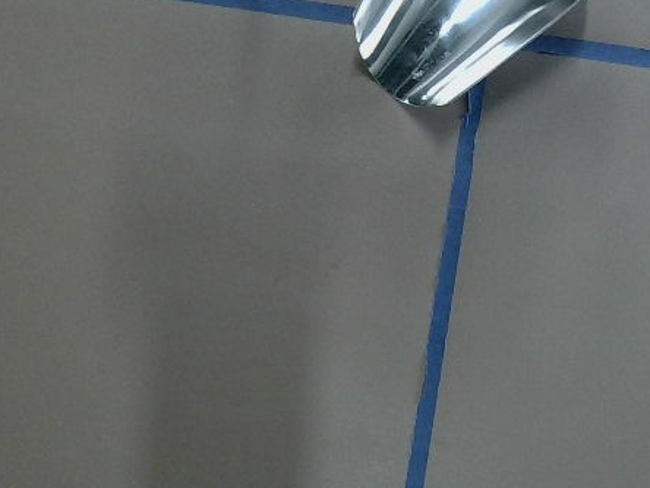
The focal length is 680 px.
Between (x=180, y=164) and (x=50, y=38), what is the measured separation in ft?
0.332

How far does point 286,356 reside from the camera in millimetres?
379

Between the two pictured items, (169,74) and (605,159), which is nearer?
(605,159)

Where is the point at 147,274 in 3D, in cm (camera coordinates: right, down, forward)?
(-9.8, 1.7, 38.6)

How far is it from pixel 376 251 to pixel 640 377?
160 mm

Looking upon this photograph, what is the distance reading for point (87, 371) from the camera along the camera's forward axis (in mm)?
391

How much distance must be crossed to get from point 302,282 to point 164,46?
15.1 cm

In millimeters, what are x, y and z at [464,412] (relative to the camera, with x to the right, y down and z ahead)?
(77, 93, 369)

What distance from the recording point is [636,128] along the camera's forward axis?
355 mm

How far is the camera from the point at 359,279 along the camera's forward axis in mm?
373

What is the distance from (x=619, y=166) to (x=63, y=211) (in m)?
0.308

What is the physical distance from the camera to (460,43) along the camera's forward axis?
0.343 metres

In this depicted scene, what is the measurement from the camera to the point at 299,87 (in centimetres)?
37.5

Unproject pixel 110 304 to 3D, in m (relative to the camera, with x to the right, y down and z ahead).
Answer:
(-0.119, 0.033, 0.389)

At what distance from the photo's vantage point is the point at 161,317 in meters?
0.386

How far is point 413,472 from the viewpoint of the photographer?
37.2 centimetres

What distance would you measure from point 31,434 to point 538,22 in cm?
35.2

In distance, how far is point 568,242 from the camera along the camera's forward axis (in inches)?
14.18

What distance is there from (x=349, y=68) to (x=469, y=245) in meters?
0.118

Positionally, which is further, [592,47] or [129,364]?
[129,364]

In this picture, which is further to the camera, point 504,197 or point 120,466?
point 120,466
